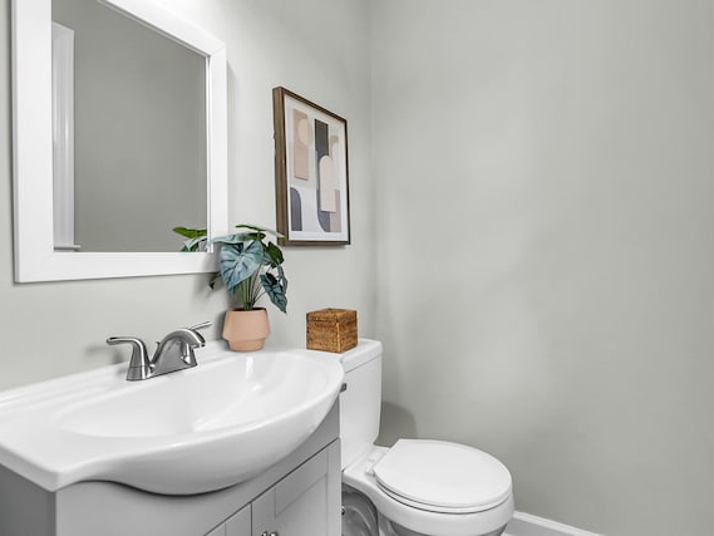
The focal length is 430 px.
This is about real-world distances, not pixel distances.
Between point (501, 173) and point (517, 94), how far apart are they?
0.30 metres

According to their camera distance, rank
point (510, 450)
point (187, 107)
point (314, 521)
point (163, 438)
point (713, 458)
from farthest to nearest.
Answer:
1. point (510, 450)
2. point (713, 458)
3. point (187, 107)
4. point (314, 521)
5. point (163, 438)

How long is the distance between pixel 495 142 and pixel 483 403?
105cm

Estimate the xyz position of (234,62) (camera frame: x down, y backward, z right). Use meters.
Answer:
(-0.59, -1.22, -0.35)

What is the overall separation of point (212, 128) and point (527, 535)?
5.96 ft

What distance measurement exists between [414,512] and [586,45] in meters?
1.67

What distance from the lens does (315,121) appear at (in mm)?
1564

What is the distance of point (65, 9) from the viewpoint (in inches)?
32.6

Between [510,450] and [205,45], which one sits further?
[510,450]

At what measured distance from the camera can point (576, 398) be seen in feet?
5.26

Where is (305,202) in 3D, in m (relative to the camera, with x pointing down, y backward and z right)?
(-0.23, -1.51, -0.18)

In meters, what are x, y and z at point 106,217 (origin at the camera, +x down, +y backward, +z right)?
(-0.11, -0.92, -0.55)

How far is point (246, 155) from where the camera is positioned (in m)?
1.27

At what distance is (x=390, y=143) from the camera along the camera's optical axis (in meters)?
1.94

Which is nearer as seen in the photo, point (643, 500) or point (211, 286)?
point (211, 286)

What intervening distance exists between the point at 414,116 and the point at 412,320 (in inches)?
35.3

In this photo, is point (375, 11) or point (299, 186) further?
point (375, 11)

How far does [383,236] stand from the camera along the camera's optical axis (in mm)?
1976

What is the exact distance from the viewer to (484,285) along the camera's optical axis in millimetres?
1740

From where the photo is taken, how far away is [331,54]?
169cm

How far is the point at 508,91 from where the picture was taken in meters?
1.68

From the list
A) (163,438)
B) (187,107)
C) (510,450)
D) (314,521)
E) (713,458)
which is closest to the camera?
(163,438)

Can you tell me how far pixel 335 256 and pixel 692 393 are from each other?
131cm
